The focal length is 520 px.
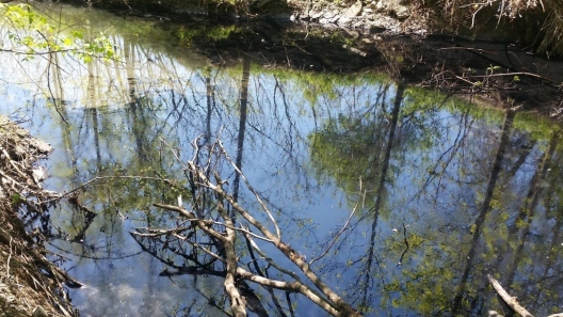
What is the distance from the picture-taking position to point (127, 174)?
20.4 feet

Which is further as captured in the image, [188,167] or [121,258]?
[188,167]

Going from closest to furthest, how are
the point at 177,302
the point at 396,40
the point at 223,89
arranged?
1. the point at 177,302
2. the point at 223,89
3. the point at 396,40

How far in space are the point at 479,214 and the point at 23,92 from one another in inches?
277

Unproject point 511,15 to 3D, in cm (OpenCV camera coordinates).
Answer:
(541, -336, 1219)

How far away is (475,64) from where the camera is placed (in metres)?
11.4

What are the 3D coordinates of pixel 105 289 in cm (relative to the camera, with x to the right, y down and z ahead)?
(-150, 112, 449)

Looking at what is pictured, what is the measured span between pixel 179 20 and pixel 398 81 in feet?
21.1

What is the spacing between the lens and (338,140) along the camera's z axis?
303 inches

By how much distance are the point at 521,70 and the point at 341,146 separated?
5.92 m

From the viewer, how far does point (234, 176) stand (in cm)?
647

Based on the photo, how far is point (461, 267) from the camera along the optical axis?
203 inches

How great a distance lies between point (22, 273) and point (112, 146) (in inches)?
127

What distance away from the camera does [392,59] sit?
38.0 ft

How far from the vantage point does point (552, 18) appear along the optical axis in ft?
39.3

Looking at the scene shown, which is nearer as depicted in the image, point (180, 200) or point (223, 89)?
point (180, 200)

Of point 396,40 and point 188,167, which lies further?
point 396,40

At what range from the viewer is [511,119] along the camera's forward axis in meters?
8.73

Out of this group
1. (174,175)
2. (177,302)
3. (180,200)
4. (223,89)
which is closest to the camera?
(177,302)

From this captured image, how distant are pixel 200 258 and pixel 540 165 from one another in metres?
5.00

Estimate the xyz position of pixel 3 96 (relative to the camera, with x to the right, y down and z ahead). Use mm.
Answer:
(-4310, -961, 8192)

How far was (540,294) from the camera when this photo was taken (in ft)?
15.9

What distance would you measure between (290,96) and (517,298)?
533 cm
